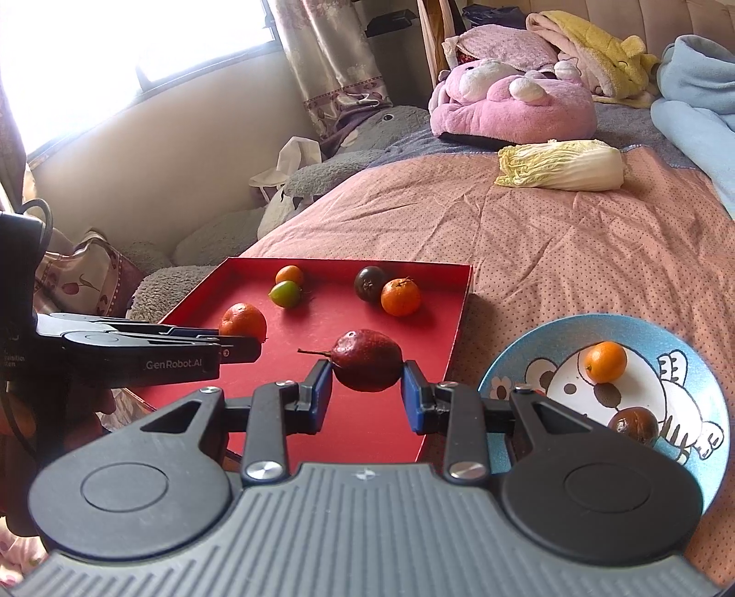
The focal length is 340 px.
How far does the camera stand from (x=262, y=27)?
1299 millimetres

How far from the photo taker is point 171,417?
0.072 m

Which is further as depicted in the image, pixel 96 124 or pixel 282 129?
pixel 282 129

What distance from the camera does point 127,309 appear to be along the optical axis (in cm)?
74.2

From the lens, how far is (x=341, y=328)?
341 mm

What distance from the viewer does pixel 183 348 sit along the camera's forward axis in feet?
0.503

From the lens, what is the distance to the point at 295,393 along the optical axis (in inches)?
3.98

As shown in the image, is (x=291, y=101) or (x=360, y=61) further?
(x=291, y=101)

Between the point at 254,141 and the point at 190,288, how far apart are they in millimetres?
846

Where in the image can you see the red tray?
(454, 319)

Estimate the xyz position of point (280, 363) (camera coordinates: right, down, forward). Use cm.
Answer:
(-8.3, 7.3, 32.1)

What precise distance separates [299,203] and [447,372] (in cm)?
87.4

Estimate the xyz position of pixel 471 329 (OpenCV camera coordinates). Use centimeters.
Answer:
(9.5, 3.7, 30.0)

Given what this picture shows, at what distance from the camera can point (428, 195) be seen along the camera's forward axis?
0.525 m

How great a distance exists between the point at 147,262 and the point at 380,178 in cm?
78.7

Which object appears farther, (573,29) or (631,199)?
(573,29)

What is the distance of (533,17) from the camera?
0.917 meters
